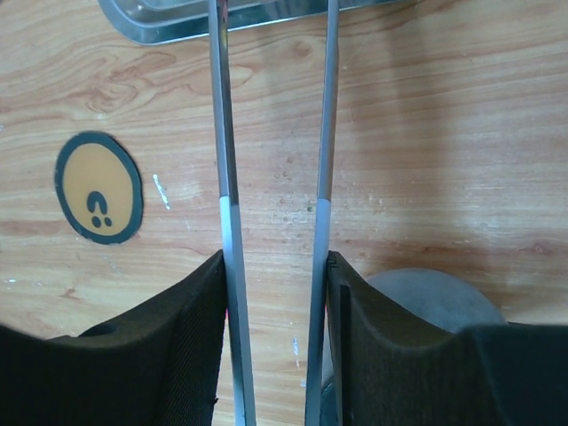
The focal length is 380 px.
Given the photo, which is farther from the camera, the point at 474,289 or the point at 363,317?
the point at 474,289

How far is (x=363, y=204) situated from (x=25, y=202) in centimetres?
28.6

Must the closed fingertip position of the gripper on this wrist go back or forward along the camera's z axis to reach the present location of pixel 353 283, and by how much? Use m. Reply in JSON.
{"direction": "back", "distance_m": 0.044}

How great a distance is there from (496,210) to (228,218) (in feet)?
0.459

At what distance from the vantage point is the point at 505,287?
0.201 m

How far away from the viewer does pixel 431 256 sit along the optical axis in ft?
0.693

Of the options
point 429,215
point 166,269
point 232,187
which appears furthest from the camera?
point 166,269

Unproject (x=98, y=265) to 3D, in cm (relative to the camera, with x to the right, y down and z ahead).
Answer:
(-15.2, 4.3, 31.8)

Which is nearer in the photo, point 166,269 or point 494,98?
point 494,98

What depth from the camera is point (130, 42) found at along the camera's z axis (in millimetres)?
238

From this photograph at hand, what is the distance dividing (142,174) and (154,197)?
18mm

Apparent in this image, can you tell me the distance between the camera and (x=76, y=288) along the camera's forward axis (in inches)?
13.34

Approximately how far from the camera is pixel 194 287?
0.103 metres

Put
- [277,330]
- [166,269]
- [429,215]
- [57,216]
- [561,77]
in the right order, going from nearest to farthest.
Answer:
[561,77]
[429,215]
[277,330]
[166,269]
[57,216]

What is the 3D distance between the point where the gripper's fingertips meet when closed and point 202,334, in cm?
5.9

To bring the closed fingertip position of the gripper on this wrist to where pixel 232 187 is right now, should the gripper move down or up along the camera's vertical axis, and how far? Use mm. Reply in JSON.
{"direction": "up", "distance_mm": 28}

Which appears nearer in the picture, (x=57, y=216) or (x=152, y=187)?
(x=152, y=187)

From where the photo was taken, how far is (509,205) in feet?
0.616

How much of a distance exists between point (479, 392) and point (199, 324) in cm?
7.3

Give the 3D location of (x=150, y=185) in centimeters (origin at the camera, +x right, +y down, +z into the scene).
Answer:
(-9.3, -2.0, 26.9)

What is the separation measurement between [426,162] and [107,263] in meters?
0.255

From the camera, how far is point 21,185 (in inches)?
12.62

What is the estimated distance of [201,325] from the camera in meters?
0.094

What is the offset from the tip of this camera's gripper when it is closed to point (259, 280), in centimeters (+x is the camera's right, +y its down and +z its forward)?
(-1.5, 2.8, 11.2)

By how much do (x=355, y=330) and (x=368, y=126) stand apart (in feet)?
0.485

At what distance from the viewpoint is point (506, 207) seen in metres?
0.189

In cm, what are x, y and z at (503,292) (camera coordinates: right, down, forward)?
(11.9, 4.3, 20.3)
